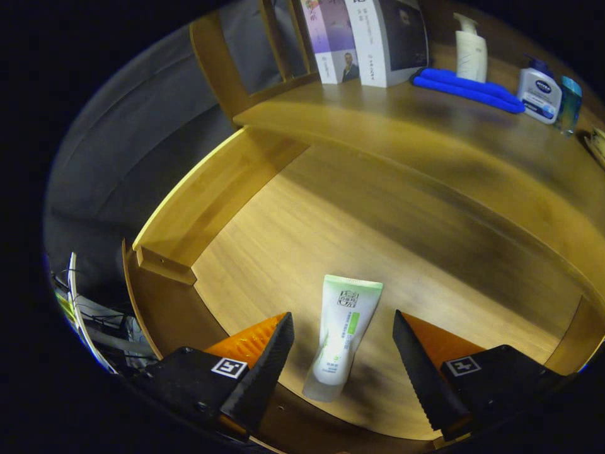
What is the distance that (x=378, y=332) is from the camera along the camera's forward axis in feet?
0.506

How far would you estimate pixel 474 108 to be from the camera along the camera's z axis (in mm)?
115

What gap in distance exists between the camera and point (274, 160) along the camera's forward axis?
11.18 inches

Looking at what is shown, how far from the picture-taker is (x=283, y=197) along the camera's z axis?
277 mm

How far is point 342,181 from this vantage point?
0.854 feet

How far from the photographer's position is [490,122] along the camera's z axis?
98mm

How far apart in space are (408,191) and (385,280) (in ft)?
0.417

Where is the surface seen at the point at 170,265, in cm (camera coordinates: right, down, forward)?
(-18.4, 5.4, 23.4)

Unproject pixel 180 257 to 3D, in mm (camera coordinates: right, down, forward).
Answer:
(-174, 45, 250)

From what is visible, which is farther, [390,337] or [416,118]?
[390,337]

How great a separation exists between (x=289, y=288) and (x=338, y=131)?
171 millimetres

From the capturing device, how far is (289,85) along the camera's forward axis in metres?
0.227

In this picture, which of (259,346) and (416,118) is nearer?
(259,346)

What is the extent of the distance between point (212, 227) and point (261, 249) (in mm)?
89

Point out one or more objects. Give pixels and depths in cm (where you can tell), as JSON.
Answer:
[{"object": "glossy wooden countertop", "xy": [442, 145], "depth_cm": 9.7}, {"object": "cream pump bottle", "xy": [471, 50]}, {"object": "folded blue cloth", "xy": [467, 88]}, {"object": "white bottle", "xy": [538, 94]}, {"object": "slim teal bottle", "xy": [570, 104]}, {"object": "pulled-out drawer", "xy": [190, 208], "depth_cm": 23.3}]

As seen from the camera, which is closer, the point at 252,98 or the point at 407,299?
the point at 407,299

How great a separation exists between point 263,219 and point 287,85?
0.221m

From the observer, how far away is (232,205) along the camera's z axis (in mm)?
278
